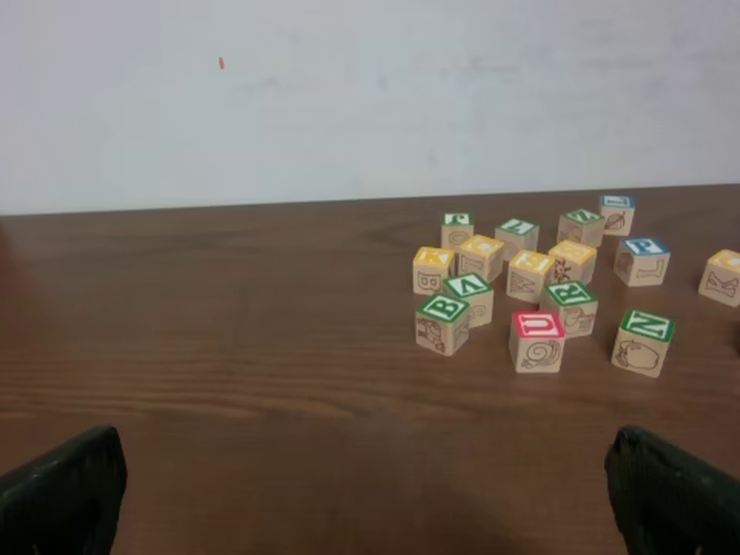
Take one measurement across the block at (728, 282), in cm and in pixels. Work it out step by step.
True size ≈ 3.8 cm
Endpoints: (722, 301), (739, 254)
Size in the image = √((739 − 722)² + (301 − 254)²) = 50 px
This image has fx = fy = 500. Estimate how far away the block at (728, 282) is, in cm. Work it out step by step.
Depth = focal length × true size ÷ size in the image = 500 × 3.8 ÷ 50 = 38.0 cm
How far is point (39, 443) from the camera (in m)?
0.319
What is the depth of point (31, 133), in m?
0.611
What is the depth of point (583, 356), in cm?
35.2
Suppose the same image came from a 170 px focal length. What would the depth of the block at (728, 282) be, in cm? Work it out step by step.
Depth = focal length × true size ÷ size in the image = 170 × 3.8 ÷ 50 = 12.9 cm
